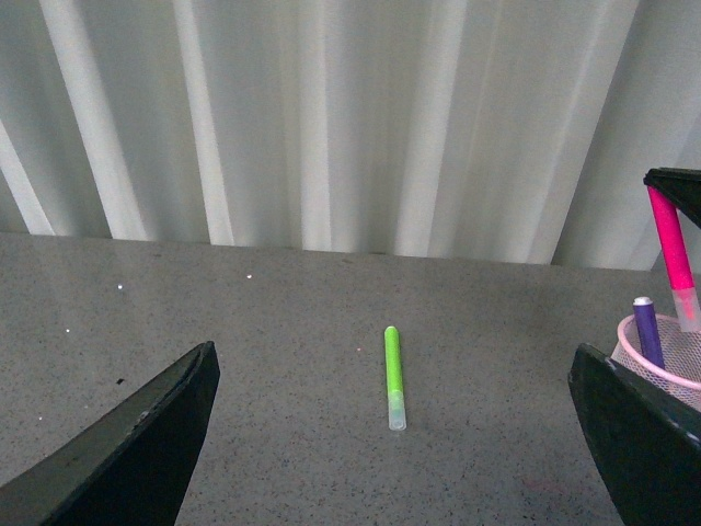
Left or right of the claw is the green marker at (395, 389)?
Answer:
right
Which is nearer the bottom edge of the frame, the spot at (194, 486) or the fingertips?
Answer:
the spot at (194, 486)
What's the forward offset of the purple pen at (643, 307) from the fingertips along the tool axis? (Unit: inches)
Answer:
about 9 in
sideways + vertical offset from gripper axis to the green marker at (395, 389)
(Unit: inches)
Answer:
right by 1 in; down by 10 in
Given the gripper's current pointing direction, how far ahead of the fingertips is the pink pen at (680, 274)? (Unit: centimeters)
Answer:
about 20 cm
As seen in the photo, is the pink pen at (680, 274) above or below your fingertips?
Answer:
above
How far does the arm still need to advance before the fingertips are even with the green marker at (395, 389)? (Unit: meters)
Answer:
about 0.24 m
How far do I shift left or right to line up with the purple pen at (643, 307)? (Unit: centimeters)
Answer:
right by 25 cm
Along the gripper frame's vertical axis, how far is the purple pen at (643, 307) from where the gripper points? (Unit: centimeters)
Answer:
down by 15 cm
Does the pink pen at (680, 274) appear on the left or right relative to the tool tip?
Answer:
right
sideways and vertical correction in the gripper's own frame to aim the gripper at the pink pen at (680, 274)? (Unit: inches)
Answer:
right by 9 in; down by 4 in
